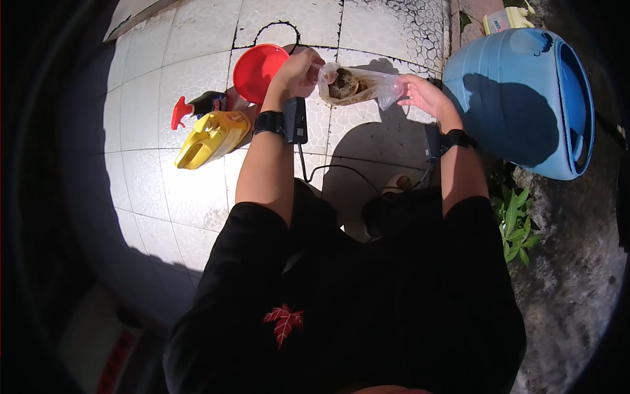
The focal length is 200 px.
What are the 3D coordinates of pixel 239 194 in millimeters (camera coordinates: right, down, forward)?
(-128, -10, 283)

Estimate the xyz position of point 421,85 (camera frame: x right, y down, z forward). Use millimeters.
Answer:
(193, -234, 323)

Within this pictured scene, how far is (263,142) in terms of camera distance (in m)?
0.284

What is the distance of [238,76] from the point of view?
505mm

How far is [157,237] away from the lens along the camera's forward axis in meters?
0.890

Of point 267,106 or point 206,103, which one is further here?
point 206,103

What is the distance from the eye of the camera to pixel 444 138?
312mm

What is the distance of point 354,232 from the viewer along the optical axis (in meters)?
0.824

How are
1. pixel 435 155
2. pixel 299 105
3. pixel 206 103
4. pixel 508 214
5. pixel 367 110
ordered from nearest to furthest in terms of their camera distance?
pixel 299 105, pixel 435 155, pixel 508 214, pixel 206 103, pixel 367 110

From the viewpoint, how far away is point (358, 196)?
74.5 cm

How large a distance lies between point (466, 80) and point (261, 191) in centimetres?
54.9

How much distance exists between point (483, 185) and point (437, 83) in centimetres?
54.7

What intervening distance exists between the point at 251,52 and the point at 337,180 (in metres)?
0.542

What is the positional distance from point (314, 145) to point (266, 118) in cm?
42.0

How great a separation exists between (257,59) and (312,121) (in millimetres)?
301

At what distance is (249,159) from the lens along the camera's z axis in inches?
11.28

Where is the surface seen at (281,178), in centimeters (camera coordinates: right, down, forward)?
(-6.5, -3.4, 29.5)

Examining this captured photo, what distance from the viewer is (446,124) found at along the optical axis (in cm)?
32.2

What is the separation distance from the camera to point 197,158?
0.485 meters

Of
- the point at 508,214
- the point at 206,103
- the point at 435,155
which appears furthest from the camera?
the point at 206,103

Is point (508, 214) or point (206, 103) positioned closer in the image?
point (508, 214)

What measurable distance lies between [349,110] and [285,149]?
43.3cm

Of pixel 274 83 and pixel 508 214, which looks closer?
pixel 274 83
